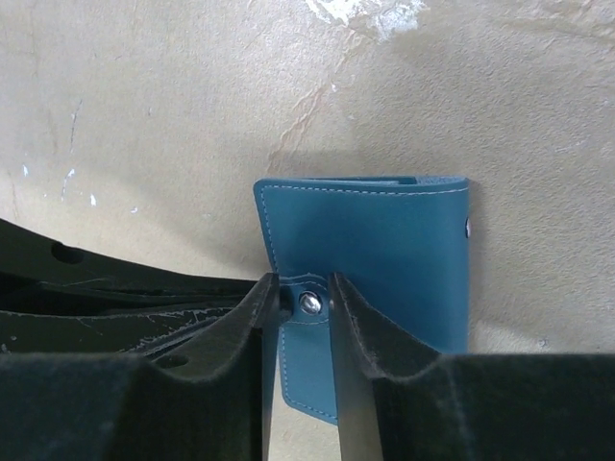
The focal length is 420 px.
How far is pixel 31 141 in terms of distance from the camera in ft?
0.851

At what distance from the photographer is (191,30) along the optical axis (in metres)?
0.168

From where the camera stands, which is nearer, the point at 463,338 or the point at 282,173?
the point at 463,338

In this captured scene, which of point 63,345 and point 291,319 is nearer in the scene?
point 63,345

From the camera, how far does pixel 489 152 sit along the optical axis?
12.6 centimetres

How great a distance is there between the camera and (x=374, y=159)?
14.6 centimetres

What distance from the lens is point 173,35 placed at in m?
0.174

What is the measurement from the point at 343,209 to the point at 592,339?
0.088 m

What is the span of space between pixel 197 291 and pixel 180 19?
0.364ft

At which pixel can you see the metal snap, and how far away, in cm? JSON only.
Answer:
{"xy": [309, 303], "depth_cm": 15.7}

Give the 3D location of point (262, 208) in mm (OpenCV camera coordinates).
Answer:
(-17, -8, 158)

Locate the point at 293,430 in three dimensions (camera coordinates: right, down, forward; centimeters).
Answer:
(-0.8, 10.7, 22.0)

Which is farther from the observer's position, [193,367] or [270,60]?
[270,60]

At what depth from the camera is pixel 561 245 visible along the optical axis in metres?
0.124

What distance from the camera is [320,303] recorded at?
0.156 meters

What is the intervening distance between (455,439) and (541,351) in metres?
0.121

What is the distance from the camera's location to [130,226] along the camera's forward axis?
0.768ft

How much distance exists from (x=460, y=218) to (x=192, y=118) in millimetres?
121
